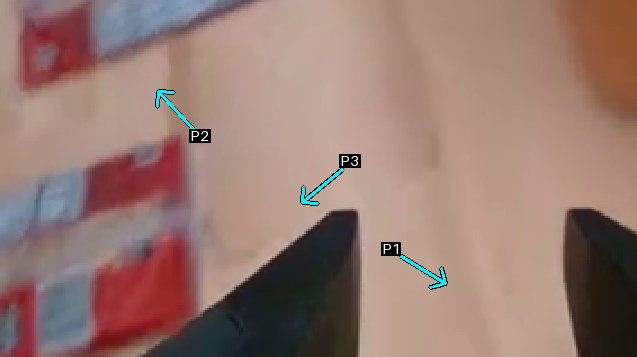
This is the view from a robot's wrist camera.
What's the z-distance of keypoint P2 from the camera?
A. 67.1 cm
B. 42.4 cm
B

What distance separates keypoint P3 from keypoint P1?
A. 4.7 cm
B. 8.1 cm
B

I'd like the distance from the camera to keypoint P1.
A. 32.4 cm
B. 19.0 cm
A

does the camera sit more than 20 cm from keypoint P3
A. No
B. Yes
B

